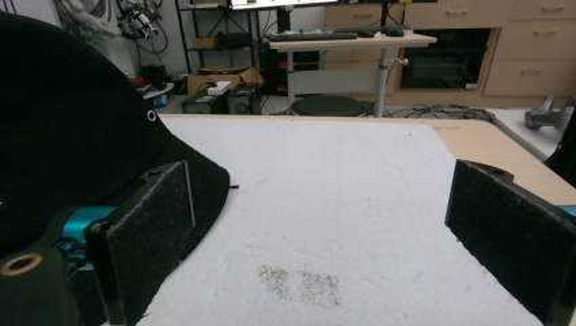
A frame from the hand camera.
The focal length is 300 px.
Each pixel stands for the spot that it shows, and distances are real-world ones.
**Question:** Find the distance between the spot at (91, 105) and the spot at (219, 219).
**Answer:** Around 12.6 centimeters.

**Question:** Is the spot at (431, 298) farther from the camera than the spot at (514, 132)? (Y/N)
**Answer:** N.

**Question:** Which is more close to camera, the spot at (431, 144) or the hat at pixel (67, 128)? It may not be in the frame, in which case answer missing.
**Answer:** The hat at pixel (67, 128).

